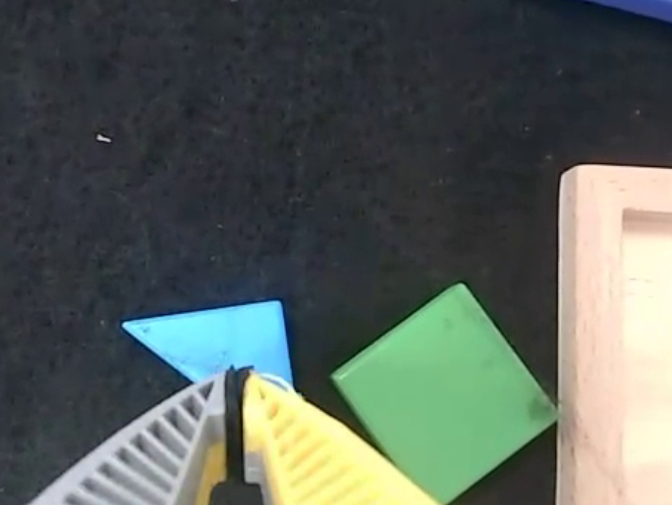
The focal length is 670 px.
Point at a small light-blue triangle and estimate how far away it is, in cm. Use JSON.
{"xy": [213, 339], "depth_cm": 14.2}
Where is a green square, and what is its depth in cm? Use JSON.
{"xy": [444, 390], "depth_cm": 14.1}
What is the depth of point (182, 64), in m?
0.156
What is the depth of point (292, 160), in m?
0.154
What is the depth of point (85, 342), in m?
0.147
